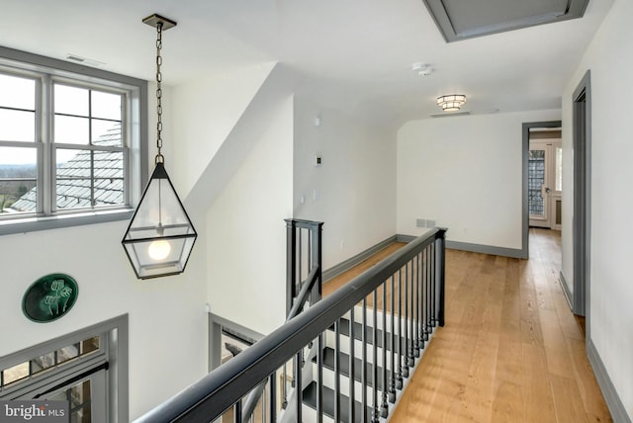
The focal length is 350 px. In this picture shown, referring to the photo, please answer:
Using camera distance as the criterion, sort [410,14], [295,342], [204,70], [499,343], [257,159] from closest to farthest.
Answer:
[295,342], [410,14], [499,343], [204,70], [257,159]

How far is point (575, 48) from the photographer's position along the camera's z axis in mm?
2762

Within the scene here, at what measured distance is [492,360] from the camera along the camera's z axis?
253 centimetres

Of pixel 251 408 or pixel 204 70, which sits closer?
pixel 251 408

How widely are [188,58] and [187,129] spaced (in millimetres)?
1070

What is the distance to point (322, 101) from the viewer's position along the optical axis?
4.16 metres

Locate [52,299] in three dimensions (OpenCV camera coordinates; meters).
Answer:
(-2.52, 0.85, 3.30)

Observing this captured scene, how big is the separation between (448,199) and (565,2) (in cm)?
426

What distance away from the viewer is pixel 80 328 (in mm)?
3492

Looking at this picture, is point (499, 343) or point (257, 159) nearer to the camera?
point (499, 343)

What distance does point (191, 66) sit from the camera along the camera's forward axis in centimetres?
329

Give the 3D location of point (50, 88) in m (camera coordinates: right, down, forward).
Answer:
(-2.55, -1.18, 3.32)

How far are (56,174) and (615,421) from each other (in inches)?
187

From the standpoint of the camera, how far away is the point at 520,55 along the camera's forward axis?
9.59 feet

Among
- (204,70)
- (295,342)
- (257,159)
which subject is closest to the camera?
(295,342)

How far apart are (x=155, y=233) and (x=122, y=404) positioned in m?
2.70

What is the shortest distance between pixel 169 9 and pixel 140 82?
190 cm

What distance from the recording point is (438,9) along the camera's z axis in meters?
2.08

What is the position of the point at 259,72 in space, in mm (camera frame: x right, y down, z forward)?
(-529, -1292, 3211)

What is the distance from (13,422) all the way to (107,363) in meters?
0.85

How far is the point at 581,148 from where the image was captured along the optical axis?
10.8ft

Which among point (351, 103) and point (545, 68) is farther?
point (351, 103)

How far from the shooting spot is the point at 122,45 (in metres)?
2.75
